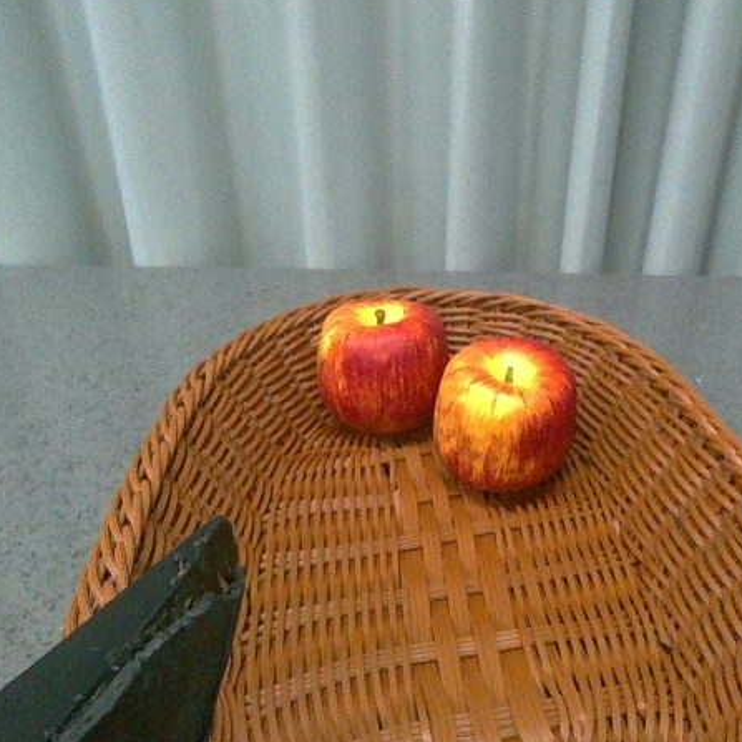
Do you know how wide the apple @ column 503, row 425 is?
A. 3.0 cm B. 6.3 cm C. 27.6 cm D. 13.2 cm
B
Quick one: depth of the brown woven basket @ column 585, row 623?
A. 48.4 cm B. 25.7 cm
B
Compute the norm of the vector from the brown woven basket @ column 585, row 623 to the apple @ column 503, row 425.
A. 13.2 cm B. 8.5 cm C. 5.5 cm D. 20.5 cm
B
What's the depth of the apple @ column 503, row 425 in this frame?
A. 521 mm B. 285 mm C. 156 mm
B
